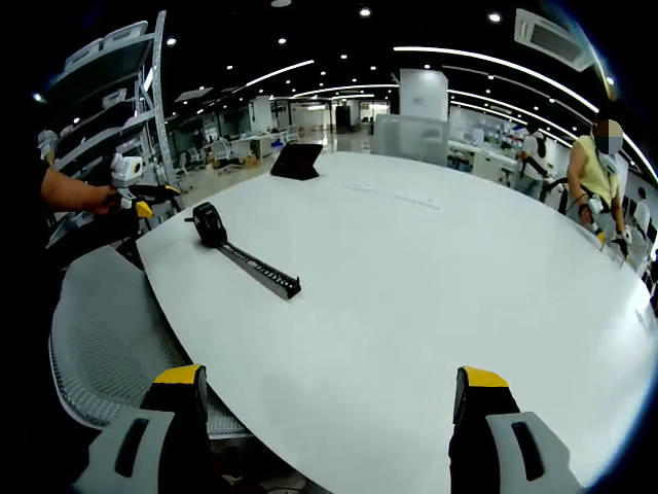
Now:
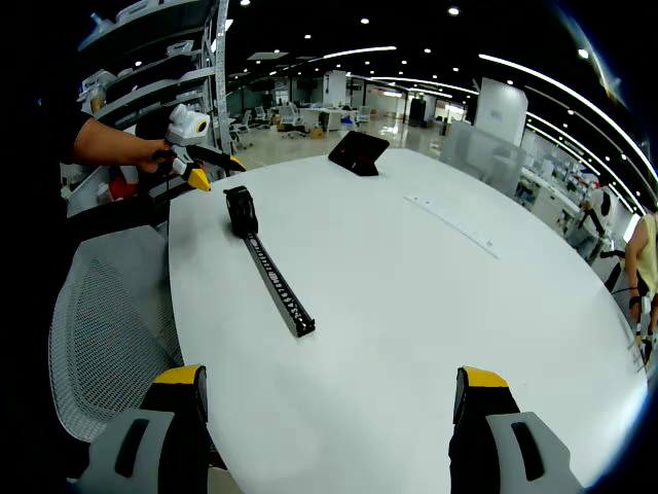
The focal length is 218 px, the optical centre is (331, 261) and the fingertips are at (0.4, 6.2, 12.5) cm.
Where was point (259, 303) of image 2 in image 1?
[245, 286]
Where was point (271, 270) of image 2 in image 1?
[249, 259]
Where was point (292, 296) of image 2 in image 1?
[273, 271]
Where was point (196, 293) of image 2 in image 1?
[184, 300]
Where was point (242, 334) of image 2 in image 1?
[236, 314]
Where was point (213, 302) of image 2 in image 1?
[202, 299]
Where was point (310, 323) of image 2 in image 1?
[295, 283]
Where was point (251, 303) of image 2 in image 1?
[238, 289]
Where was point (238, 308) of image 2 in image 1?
[227, 296]
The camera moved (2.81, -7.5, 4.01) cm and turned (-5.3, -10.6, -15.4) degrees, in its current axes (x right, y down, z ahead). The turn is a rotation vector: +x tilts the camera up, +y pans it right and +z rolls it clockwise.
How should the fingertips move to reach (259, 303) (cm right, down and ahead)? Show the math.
Same point in image 1: (245, 286)
Lens distortion: small
With the camera's turn undone = (245, 286) rotated by (5.3, 10.6, 15.4) degrees = (288, 248)
Parallax in y = 248 - 303 = -55 px
Pixels from centre = 248 - 261 = -13 px
Depth = (focal length · move down - pixels from centre · move ahead) / parallax = (218 · (-7.5) - (-13) · 4.01) / (-55) = (-1635 - (-52.13)) / (-55) = -1582.87 / (-55) = 28.8 cm
Right of the camera ≈ -10.0 cm
Down from the camera ≈ 5.8 cm
Offset = (right, down, depth) - fingertips = (-10.0, 5.8, 28.8) - (0.4, 6.2, 12.5) = (-10.4, -0.4, 16.3) cm
Would closing now pinch that exact spot? no
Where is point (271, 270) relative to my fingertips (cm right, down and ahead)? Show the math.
Same point in image 1: (249, 259)
Lens distortion: small
With the camera's turn undone = (249, 259) rotated by (5.3, 10.6, 15.4) degrees = (297, 224)
Parallax in y = 224 - 270 = -46 px
Pixels from centre = 224 - 261 = -37 px
Depth = (focal length · move down - pixels from centre · move ahead) / parallax = (218 · (-7.5) - (-37) · 4.01) / (-46) = (-1635 - (-148.37)) / (-46) = -1486.63 / (-46) = 32.3 cm
Right of the camera ≈ -9.1 cm
Down from the camera ≈ 1.3 cm
Offset = (right, down, depth) - fingertips = (-9.1, 1.3, 32.3) - (0.4, 6.2, 12.5) = (-9.5, -4.9, 19.8) cm
Would closing now pinch that exact spot? no
